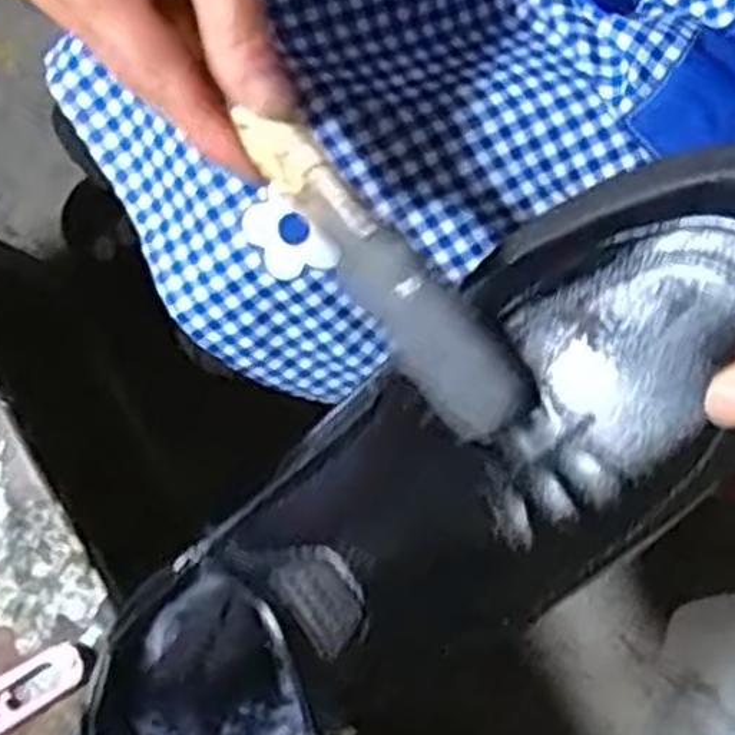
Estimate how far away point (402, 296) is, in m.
0.304
